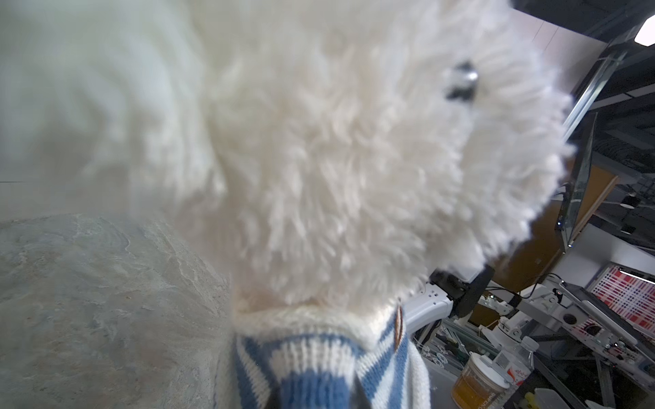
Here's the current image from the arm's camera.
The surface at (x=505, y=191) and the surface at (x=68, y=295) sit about 61.5 cm from each other.
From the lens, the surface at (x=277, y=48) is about 4.9 cm away.
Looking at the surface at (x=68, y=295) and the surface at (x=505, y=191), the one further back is the surface at (x=68, y=295).
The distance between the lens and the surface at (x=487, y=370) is 59.4 cm.
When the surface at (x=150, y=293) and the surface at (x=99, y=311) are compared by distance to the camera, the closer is the surface at (x=99, y=311).
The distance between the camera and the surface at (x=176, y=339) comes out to 42.9 cm.
